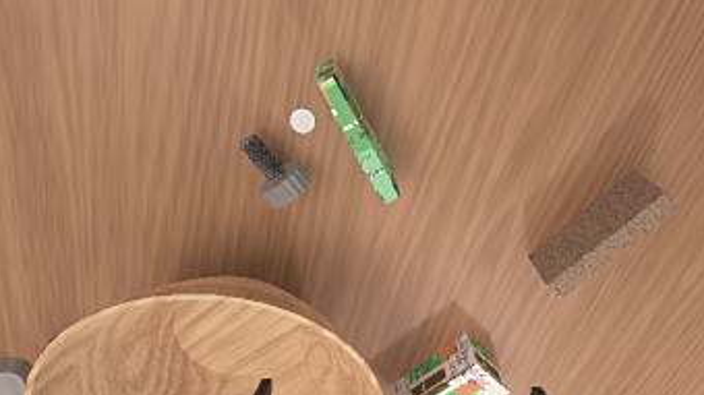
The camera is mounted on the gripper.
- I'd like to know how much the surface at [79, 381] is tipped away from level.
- 61°.
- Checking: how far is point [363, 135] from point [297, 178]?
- 66 mm.
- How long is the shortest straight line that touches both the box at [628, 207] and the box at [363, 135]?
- 154 mm.
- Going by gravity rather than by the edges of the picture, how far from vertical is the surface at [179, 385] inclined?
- 35°.
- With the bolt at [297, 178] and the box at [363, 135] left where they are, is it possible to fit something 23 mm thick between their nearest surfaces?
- Yes.
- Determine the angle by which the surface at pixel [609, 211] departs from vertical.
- 0°.
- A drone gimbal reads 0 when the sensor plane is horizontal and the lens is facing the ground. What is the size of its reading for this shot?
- 26°.
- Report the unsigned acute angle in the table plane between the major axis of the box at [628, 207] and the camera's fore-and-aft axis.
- 45°.
